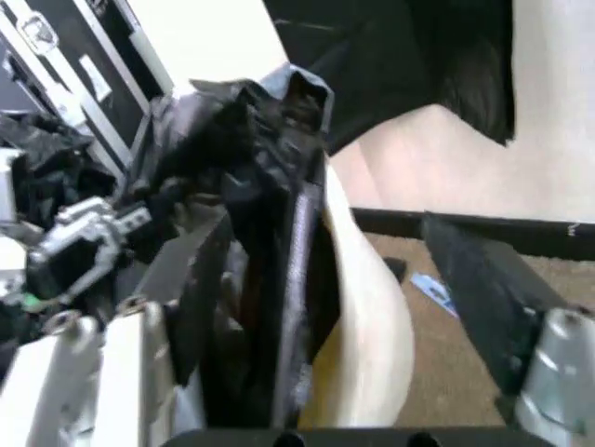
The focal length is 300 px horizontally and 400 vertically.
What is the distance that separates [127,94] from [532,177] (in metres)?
1.210

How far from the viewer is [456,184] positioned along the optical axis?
0.483 metres

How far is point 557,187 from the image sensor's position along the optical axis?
392mm

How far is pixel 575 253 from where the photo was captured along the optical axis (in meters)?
0.414

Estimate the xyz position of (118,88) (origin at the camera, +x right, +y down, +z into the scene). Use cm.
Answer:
(-63.1, -37.2, 109.1)

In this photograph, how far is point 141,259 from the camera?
273mm

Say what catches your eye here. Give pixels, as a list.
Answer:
- bin wall (367, 326)

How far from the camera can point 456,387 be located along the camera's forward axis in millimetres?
432

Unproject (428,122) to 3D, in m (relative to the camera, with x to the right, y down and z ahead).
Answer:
(0.203, -0.116, 0.452)

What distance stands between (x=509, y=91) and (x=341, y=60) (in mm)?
214

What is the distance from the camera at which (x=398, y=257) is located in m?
0.594

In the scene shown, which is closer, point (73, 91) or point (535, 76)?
point (535, 76)

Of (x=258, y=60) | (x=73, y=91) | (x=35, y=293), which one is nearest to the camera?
(x=35, y=293)

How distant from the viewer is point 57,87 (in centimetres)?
100.8

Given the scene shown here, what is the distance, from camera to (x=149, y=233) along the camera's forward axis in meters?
0.271

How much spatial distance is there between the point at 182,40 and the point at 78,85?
2.015ft

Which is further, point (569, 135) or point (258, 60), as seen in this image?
point (258, 60)

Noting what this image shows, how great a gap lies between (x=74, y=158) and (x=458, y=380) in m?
1.212
